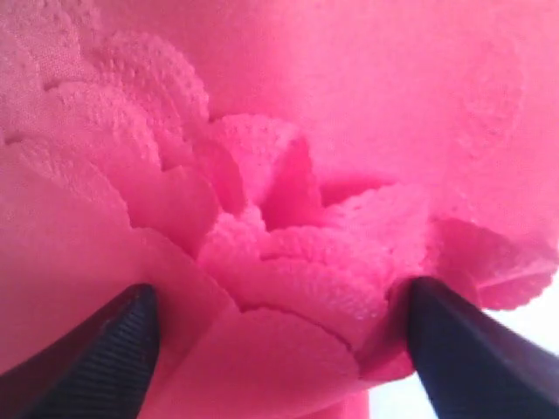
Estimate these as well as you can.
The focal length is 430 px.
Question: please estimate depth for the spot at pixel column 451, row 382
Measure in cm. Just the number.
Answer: 7.0

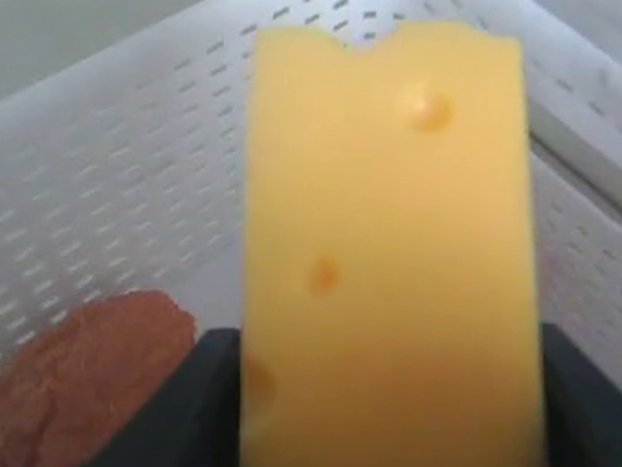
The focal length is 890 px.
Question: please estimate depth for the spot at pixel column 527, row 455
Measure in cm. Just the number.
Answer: 9.3

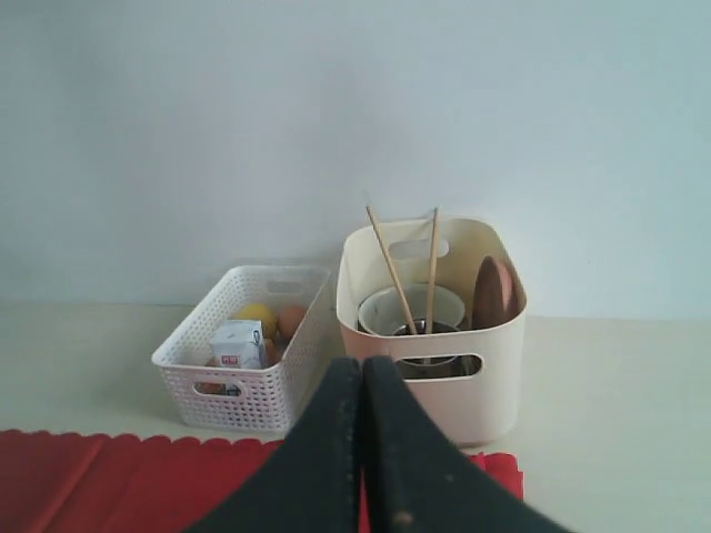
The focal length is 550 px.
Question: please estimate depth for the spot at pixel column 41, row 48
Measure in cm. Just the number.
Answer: 71.3

